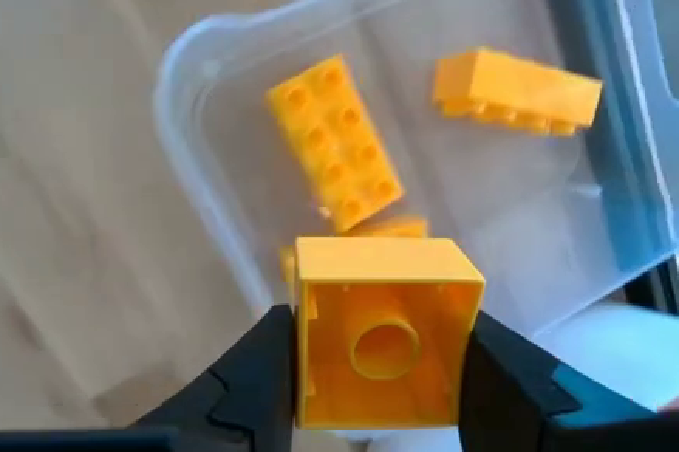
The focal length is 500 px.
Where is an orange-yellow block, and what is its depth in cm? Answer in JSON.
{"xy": [388, 290], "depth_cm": 9.1}
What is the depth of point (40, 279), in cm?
20.4
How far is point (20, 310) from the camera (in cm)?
20.4
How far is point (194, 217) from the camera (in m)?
0.219
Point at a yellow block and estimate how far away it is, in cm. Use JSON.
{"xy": [498, 89], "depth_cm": 20.4}
